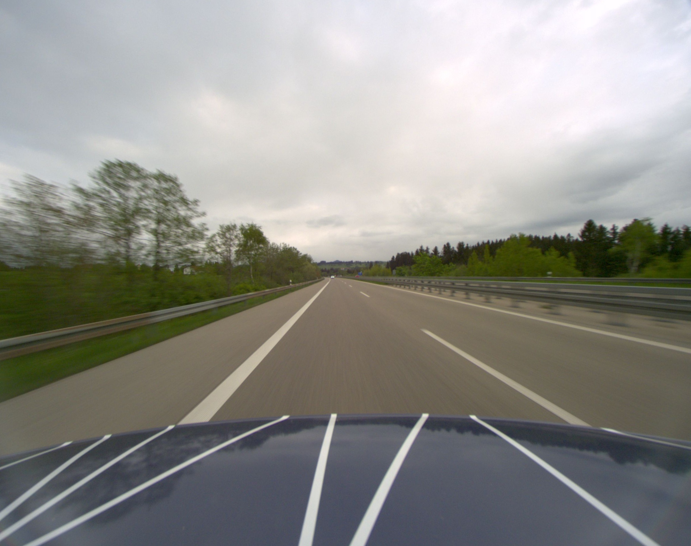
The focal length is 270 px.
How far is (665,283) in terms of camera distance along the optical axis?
20173mm

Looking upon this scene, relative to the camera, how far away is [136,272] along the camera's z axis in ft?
57.4

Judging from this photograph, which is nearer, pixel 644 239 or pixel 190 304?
pixel 190 304

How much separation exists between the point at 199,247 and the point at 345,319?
16.6 m

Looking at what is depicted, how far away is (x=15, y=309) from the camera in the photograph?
912 centimetres

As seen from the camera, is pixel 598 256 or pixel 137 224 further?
pixel 598 256

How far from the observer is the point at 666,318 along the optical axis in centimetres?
607

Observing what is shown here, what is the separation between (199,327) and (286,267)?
49509 millimetres

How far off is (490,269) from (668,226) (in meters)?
71.0

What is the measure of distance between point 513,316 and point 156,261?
22041mm

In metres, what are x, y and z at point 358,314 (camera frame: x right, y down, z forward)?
(0.48, 1.74, 11.42)

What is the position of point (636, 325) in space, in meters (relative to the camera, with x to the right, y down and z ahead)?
(8.26, 1.52, 8.08)

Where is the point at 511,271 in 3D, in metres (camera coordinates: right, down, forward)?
(28.47, -0.17, 48.22)

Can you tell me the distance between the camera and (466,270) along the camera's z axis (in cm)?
5861

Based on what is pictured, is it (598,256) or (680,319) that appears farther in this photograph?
(598,256)

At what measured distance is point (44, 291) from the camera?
866 centimetres

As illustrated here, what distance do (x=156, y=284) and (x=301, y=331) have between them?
13.0m

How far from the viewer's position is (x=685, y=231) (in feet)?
245

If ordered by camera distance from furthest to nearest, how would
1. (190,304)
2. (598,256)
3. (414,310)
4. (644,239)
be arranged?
(598,256) > (644,239) > (190,304) > (414,310)

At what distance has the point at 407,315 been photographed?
34.5ft

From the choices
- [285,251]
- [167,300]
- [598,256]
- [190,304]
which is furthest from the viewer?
[598,256]

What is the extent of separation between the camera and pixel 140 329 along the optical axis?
664cm

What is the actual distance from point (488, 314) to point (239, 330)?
348 inches
